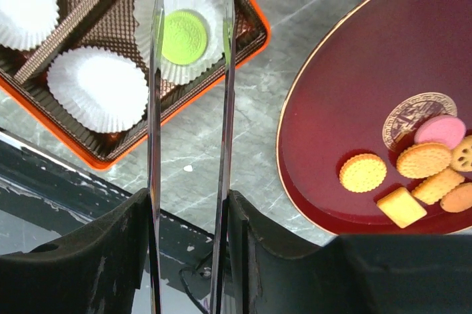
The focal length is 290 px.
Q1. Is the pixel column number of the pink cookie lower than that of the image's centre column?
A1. no

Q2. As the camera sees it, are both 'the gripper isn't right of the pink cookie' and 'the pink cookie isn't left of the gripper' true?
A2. yes

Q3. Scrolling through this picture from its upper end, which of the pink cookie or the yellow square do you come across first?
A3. the pink cookie

